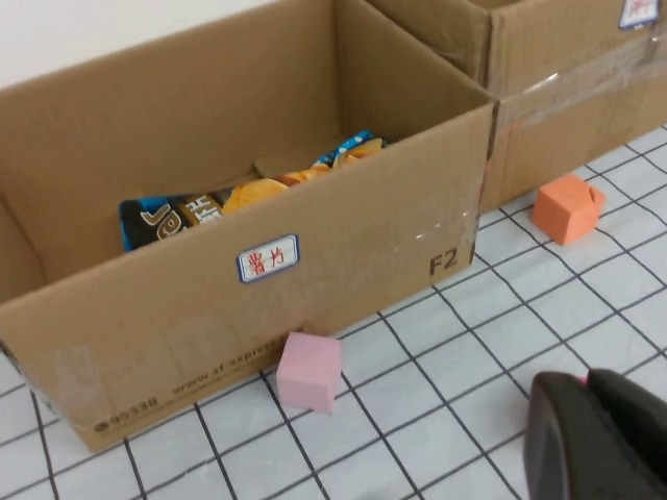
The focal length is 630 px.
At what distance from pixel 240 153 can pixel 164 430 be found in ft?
0.83

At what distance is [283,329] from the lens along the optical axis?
0.41 m

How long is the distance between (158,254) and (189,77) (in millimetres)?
220

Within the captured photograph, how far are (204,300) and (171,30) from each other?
24.1cm

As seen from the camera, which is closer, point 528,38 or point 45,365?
point 45,365

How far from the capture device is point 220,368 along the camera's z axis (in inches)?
16.25

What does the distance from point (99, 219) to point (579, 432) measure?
1.643ft

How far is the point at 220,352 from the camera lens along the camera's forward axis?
1.309ft

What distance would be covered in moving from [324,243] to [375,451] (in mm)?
135

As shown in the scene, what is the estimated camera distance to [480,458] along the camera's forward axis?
1.267 feet

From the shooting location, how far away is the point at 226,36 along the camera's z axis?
48.6cm

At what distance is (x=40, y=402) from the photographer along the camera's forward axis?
1.447 ft

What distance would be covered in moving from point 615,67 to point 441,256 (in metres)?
0.20

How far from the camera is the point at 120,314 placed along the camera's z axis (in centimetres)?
33.2

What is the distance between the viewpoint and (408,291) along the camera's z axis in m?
0.47

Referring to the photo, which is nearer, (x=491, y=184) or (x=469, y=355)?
(x=469, y=355)

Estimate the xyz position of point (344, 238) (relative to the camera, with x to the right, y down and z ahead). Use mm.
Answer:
(9, -13, 382)

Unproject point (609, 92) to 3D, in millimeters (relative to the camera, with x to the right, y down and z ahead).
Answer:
(217, -130, 494)

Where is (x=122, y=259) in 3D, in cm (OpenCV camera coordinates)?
(-10.3, 0.1, 31.5)

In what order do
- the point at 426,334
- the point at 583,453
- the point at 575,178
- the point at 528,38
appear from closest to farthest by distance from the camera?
1. the point at 583,453
2. the point at 528,38
3. the point at 426,334
4. the point at 575,178

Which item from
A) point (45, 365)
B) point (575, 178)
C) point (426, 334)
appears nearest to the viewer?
point (45, 365)

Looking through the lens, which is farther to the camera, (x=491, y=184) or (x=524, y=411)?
(x=491, y=184)

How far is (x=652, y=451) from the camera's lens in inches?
3.39
